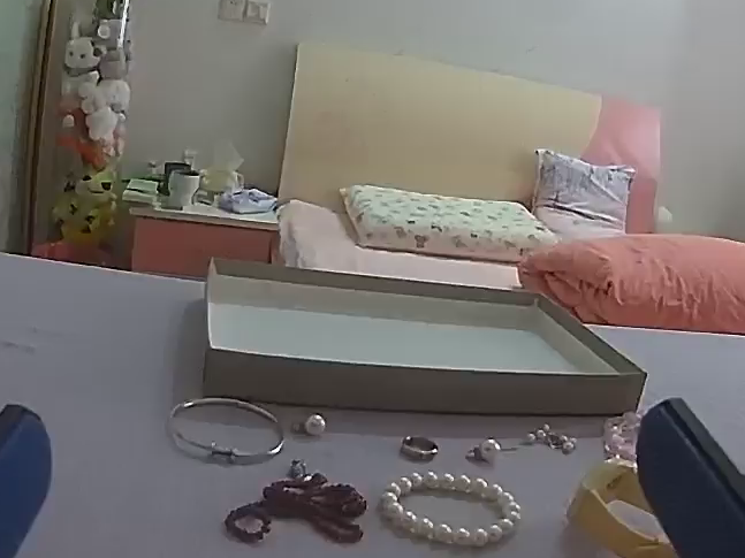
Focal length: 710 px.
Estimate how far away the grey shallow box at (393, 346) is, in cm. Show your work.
Real span: about 35.1 cm
Endpoints: (206, 327), (643, 373)
Span in the image = sqrt((643 - 206)^2 + (373 - 327)^2) = 439 px
Depth = focal length * real span / span in the image = 710 * 35.1 / 439 = 56.8 cm
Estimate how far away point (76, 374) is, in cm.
43.4
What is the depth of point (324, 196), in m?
2.506
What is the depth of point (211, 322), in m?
0.562
